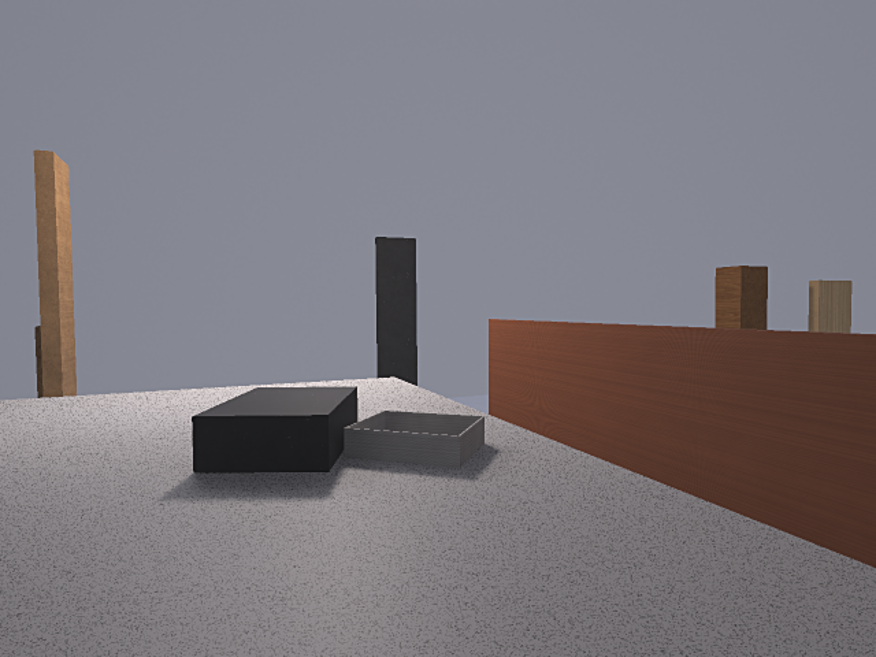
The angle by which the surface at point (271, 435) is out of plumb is 0°.
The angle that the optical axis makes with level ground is 2°.
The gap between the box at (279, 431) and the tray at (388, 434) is 0.007m.
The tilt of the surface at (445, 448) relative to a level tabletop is 90°.
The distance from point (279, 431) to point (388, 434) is 0.136m.
